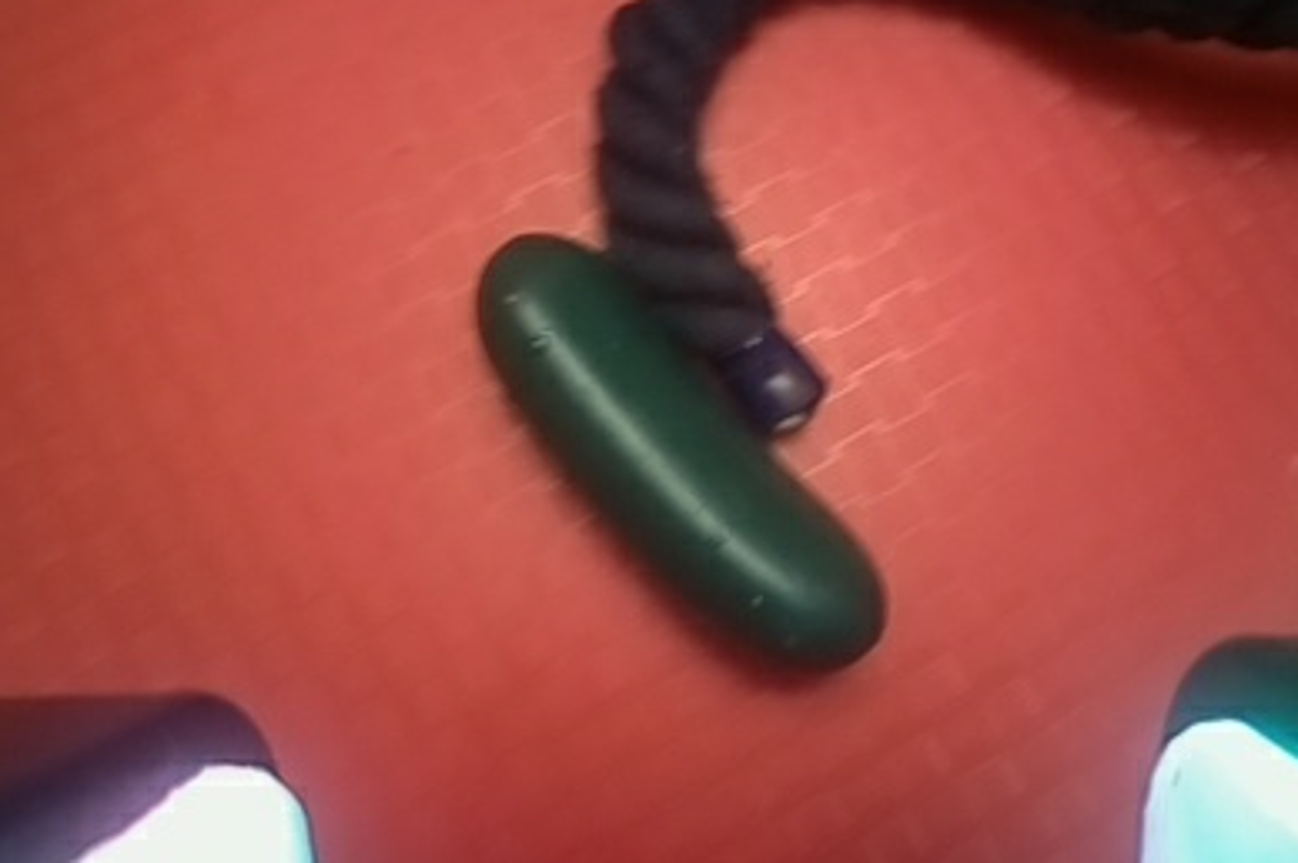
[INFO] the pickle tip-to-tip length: 7.4cm
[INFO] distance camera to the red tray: 17.0cm
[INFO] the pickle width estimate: 2.4cm
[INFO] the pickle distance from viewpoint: 15.1cm
